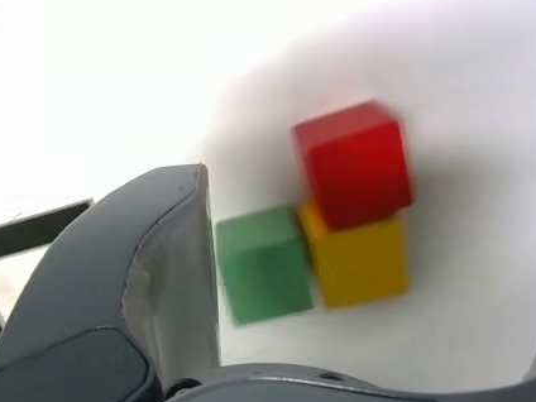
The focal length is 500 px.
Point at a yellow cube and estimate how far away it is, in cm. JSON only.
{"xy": [359, 262], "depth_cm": 22.5}
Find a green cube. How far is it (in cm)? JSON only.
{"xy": [263, 262], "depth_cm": 22.7}
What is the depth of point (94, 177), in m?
0.252
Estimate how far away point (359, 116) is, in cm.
21.8
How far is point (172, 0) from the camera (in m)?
0.218
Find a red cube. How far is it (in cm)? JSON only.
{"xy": [350, 148], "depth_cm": 20.3}
